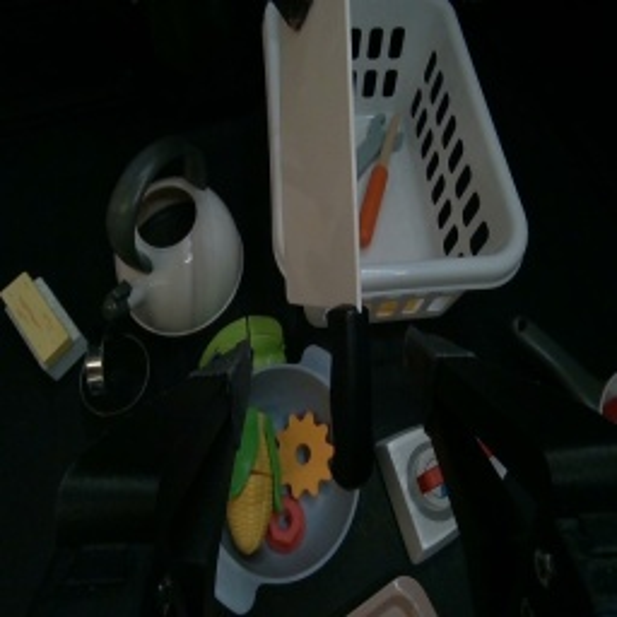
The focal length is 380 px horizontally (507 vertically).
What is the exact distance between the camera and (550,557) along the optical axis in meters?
0.071

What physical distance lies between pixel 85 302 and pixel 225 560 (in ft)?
0.775

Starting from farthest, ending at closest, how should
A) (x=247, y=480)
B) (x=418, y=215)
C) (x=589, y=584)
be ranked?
1. (x=418, y=215)
2. (x=247, y=480)
3. (x=589, y=584)

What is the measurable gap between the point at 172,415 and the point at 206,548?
31mm

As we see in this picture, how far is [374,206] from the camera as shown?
0.426 metres

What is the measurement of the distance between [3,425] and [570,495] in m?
0.406

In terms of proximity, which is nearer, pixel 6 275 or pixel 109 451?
pixel 109 451

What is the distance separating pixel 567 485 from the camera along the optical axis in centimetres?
7.0

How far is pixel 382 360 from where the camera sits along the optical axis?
14.63 inches

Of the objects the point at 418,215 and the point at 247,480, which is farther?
the point at 418,215

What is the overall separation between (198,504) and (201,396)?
0.085 feet

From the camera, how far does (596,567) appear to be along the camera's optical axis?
0.213ft

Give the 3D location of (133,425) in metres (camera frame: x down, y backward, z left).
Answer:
(0.021, -0.088, 0.041)

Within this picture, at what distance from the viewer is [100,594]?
0.214 feet

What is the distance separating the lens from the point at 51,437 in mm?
322

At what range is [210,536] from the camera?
0.103 meters

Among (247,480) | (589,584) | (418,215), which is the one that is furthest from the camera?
(418,215)

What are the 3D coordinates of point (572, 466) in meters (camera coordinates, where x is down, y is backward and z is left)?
(0.023, -0.071, -0.049)

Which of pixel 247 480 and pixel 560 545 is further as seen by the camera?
pixel 247 480

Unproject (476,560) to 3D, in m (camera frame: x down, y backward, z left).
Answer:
(0.051, -0.101, -0.045)

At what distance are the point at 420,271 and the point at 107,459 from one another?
24.2cm

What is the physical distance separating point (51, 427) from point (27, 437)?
0.019m

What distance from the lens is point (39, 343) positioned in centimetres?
32.2
